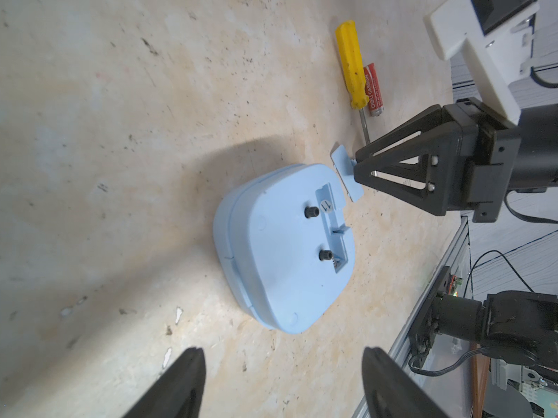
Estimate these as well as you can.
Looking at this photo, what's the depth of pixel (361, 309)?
Estimated at 25.3 cm.
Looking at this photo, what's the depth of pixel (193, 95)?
Estimated at 13.0 cm.
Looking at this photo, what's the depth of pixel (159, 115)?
Estimated at 11.8 cm.
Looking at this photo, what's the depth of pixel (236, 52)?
Estimated at 15.0 cm.
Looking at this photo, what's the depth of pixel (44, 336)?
Estimated at 8.8 cm.
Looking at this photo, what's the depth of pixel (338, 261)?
Estimated at 16.7 cm.
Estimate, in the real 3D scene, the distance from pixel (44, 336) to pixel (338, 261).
About 15.6 cm.
